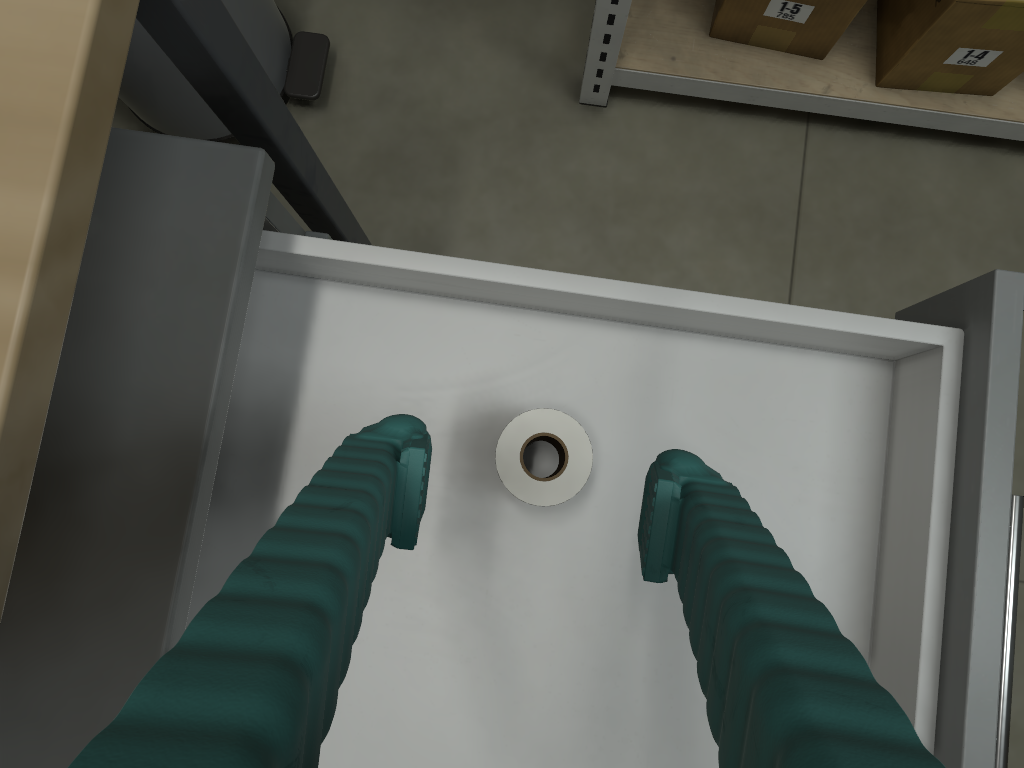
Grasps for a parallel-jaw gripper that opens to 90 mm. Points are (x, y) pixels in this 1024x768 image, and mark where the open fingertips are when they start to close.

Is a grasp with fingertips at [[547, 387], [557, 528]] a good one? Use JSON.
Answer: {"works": true}

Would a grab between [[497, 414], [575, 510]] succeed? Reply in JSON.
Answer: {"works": true}

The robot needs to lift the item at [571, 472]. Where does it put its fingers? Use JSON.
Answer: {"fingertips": [[508, 405], [578, 510]]}

